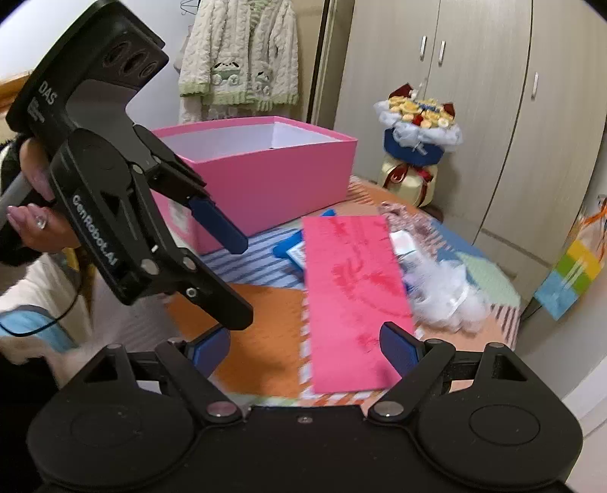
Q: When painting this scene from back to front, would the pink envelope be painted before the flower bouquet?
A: No
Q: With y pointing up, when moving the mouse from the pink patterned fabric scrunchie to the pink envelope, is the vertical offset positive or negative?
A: Negative
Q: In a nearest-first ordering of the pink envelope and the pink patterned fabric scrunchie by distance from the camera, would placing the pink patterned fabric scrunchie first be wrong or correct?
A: Wrong
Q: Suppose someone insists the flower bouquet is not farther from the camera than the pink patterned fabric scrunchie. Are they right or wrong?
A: Wrong
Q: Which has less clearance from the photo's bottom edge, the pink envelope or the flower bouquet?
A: The pink envelope
